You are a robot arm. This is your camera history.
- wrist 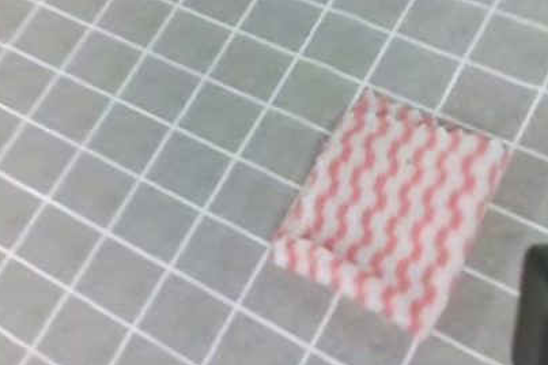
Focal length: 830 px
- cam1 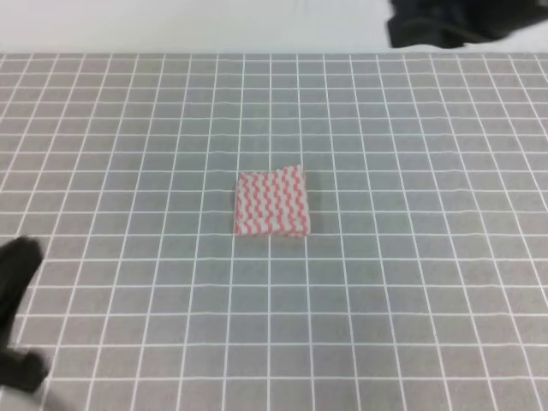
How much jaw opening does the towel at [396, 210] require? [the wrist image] 9.9 cm, roughly.
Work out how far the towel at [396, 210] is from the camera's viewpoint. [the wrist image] 46.6 cm from the camera.
